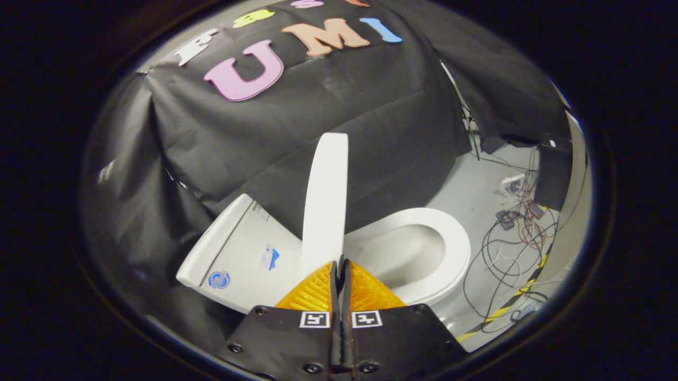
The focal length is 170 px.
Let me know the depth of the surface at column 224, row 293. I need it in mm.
209 millimetres
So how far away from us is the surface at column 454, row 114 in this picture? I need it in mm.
761 millimetres
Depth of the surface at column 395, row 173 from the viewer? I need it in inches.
29.5 inches
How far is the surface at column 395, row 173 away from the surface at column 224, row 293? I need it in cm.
77.4 centimetres
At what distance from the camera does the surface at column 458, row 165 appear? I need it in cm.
101.8 centimetres
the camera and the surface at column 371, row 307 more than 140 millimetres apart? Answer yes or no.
No
